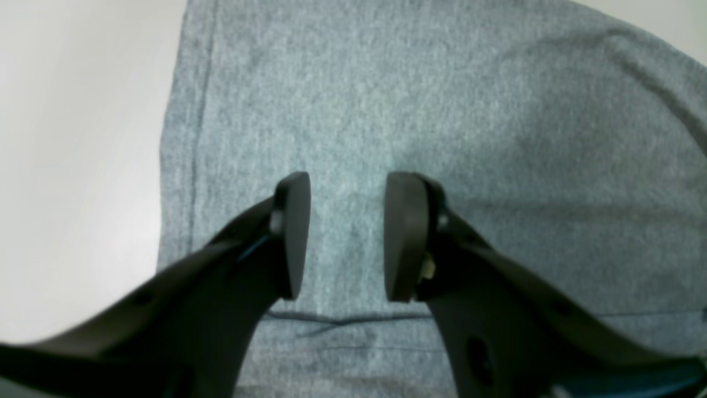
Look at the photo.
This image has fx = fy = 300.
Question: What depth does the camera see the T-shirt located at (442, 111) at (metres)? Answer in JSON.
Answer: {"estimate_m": 0.201}

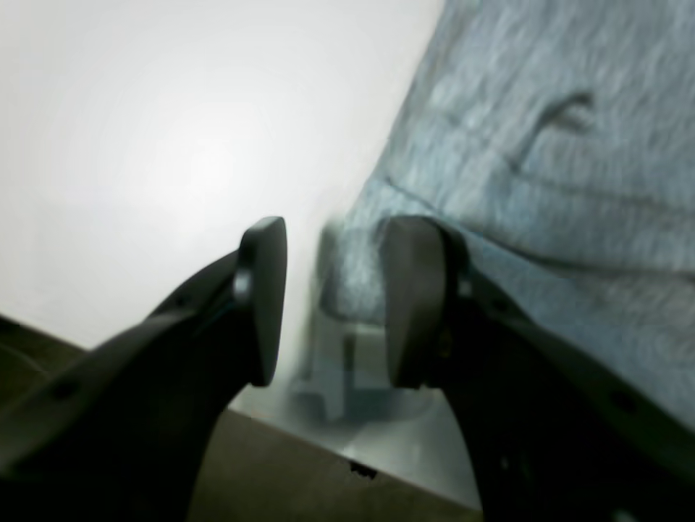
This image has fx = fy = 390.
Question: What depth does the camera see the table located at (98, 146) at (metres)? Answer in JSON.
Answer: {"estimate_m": 0.149}

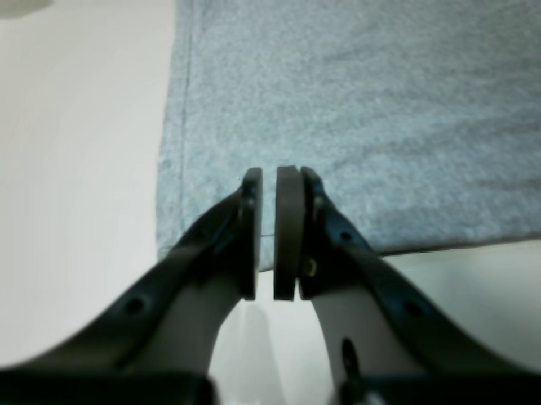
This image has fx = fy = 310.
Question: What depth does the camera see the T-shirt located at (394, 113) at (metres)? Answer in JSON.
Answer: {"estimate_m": 0.240}

